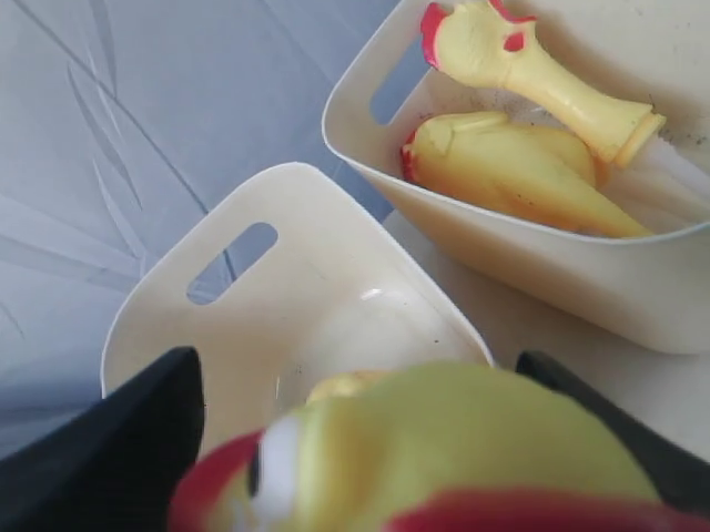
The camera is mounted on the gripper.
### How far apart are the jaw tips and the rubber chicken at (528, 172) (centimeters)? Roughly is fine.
about 22 cm

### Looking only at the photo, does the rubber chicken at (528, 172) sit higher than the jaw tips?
yes

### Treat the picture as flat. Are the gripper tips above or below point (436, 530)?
above

